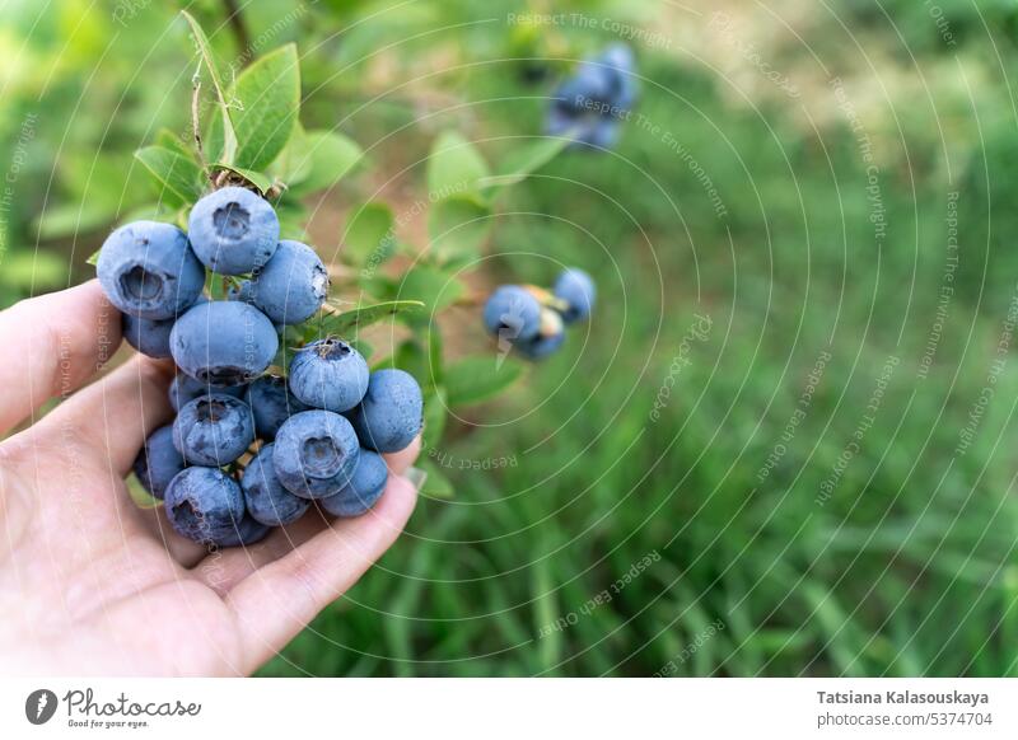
**Question:** Before I do anything, I need to know how wide the blue blueberry at <223, 342> is. Answer in cm. Reply in plain English.
**Answer:** About 1.8cm.

**Question:** What is the Euclidean distance between the cluster of blueberries at <236, 380> and the green leaf at <219, 92> in cm? Reply in plain English.
**Answer:** Close to 5.0cm.

